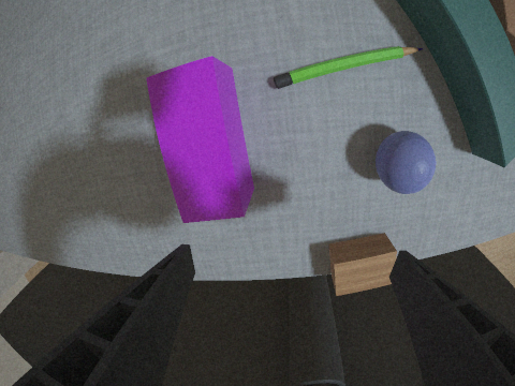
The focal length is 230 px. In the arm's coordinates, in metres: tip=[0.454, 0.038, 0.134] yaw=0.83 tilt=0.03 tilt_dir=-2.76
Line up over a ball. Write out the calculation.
Ball: at (406, 162)
Going straight down, the gripper lands at: (292, 192)
Offset right in the image ≈ 0.059 m
Offset up in the image ≈ 0.036 m
Image right, in the arm's axes = (cos(yaw), sin(yaw)) = (cos(0.83), sin(0.83)) = (0.675, 0.738)
Image up, in the arm's axes = (-sin(yaw), cos(yaw)) = (-0.738, 0.675)
Move = offset right × image right + offset up × image up = 0.059 × (0.675, 0.738) + 0.036 × (-0.738, 0.675) = (0.013, 0.068) m
Target = tip + move = (0.454, 0.038) + (0.013, 0.068) = (0.467, 0.106) m
Length of the move = √(0.013² + 0.068²) = 0.069 m
Lined up already (within 0.02 m)? 0.069 ≥ 0.02, so no
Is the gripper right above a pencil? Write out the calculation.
Pencil: at (341, 64)
Going straight down, the gripper lands at: (292, 192)
Offset right in the image ≈ 0.024 m
Offset up in the image ≈ 0.087 m
Image right, in the arm's axes = (cos(yaw), sin(yaw)) = (cos(0.83), sin(0.83)) = (0.675, 0.738)
Image up, in the arm's axes = (-sin(yaw), cos(yaw)) = (-0.738, 0.675)
Move = offset right × image right + offset up × image up = 0.024 × (0.675, 0.738) + 0.087 × (-0.738, 0.675) = (-0.048, 0.076) m
Target = tip + move = (0.454, 0.038) + (-0.048, 0.076) = (0.406, 0.114) m
Length of the move = √((-0.048)² + 0.076²) = 0.090 m
Lined up (within 0.02 m)? 0.090 ≥ 0.02, so no
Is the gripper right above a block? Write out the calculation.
Block: at (202, 139)
Going straight down, the gripper lands at: (292, 192)
Offset right in the image ≈ -0.048 m
Offset up in the image ≈ 0.042 m
Image right, in the arm's axes = (cos(yaw), sin(yaw)) = (cos(0.83), sin(0.83)) = (0.675, 0.738)
Image up, in the arm's axes = (-sin(yaw), cos(yaw)) = (-0.738, 0.675)
Move = offset right × image right + offset up × image up = -0.048 × (0.675, 0.738) + 0.042 × (-0.738, 0.675) = (-0.063, -0.007) m
Target = tip + move = (0.454, 0.038) + (-0.063, -0.007) = (0.391, 0.031) m
Length of the move = √((-0.063)² + (-0.007)²) = 0.063 m
Lined up (within 0.02 m)? 0.063 ≥ 0.02, so no
